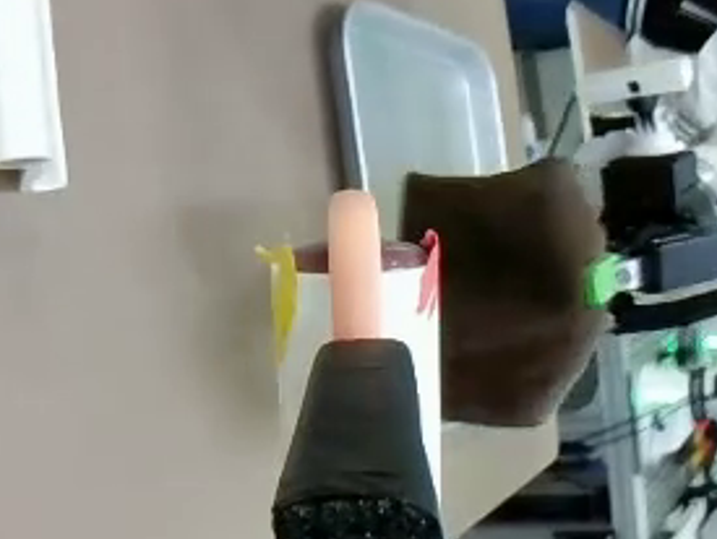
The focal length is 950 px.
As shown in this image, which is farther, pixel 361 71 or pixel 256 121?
pixel 361 71

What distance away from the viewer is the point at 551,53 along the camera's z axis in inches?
77.53

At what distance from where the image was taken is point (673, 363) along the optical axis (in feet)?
6.70

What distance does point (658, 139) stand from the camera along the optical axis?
0.61m

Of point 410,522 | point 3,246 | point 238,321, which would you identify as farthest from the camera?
point 238,321

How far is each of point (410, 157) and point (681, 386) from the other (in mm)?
1409

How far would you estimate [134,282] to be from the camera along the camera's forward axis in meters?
0.53

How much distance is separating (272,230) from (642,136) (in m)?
0.26

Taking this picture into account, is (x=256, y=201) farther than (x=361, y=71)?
No

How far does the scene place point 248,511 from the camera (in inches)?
23.27

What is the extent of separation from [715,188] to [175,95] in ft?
1.18

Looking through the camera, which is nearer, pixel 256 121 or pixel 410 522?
pixel 410 522

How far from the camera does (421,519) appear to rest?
0.11 metres

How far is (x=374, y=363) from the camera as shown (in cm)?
16.7

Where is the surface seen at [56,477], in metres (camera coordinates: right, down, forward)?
(-0.154, 0.106, 0.458)

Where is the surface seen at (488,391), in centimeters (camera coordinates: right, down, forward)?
(7.4, 6.8, 52.9)

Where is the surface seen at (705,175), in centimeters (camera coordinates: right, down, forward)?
(23.3, -6.5, 60.7)

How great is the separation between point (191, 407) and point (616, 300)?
258 millimetres

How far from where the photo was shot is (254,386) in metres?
0.61

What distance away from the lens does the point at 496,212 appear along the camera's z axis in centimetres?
50.7

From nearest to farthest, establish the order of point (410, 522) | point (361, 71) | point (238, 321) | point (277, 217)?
point (410, 522) → point (238, 321) → point (277, 217) → point (361, 71)

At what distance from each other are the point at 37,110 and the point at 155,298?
193mm
